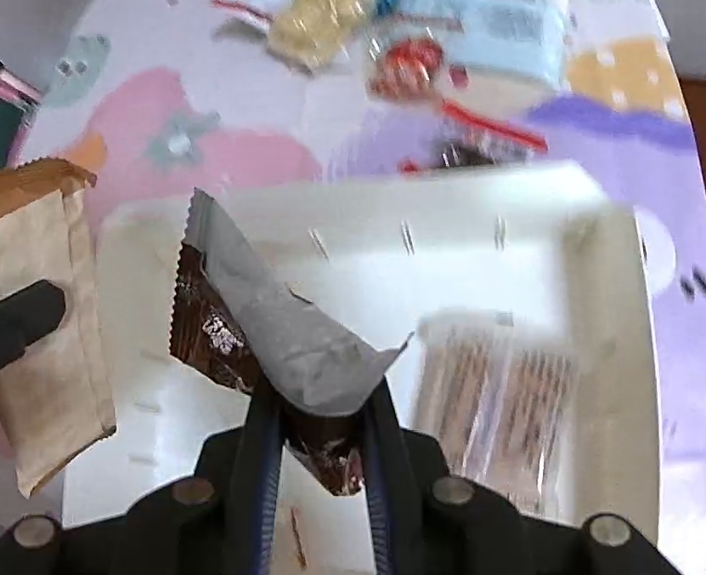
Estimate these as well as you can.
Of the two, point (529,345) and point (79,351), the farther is point (529,345).
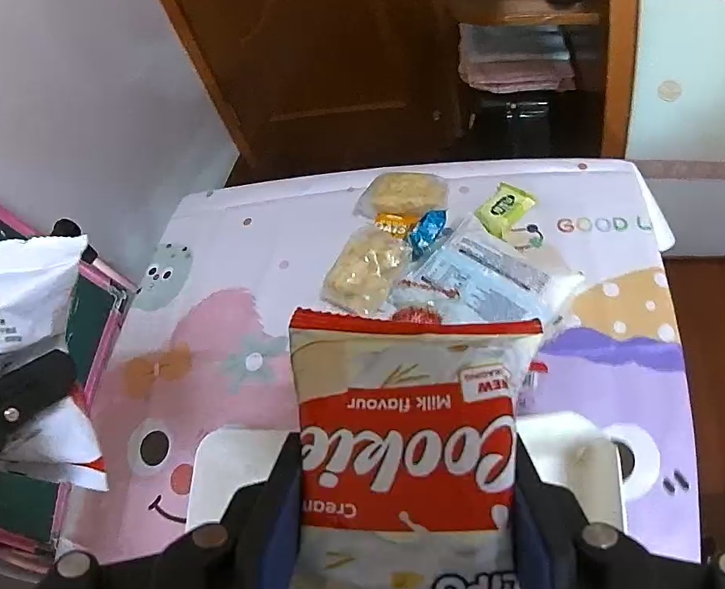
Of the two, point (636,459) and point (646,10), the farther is point (646,10).
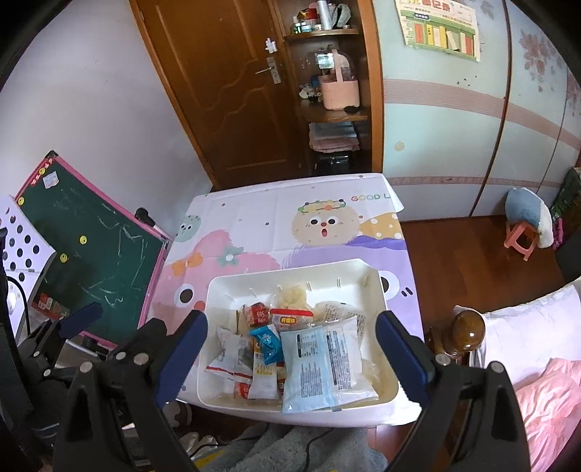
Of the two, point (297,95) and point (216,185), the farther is point (216,185).
